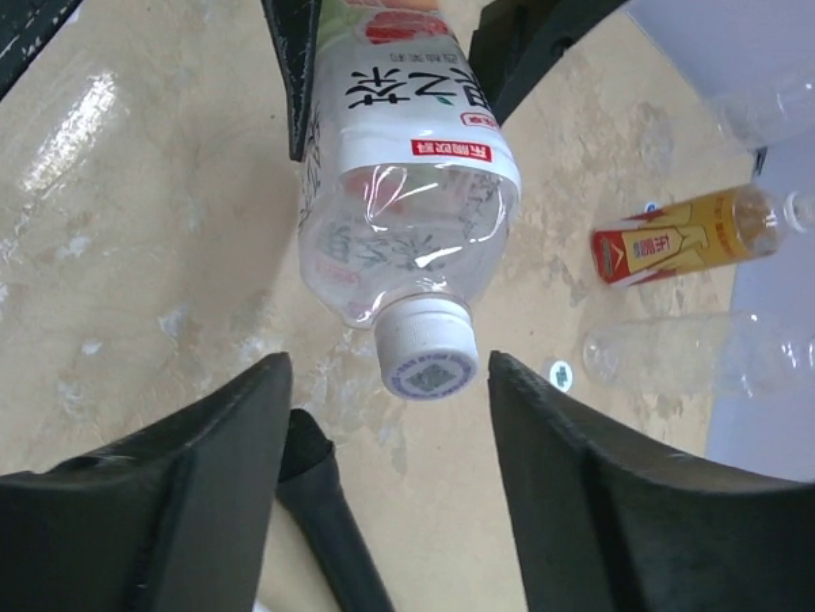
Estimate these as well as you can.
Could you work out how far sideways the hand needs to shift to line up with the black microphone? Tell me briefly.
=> 0.047 meters to the left.
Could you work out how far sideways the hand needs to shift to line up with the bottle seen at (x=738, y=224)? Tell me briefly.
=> 0.273 meters to the right.
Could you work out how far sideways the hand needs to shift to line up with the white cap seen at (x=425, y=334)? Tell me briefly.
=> 0.011 meters to the right.
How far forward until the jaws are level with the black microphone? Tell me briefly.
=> 0.033 meters ahead.
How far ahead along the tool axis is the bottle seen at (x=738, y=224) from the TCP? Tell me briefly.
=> 0.230 meters or so.
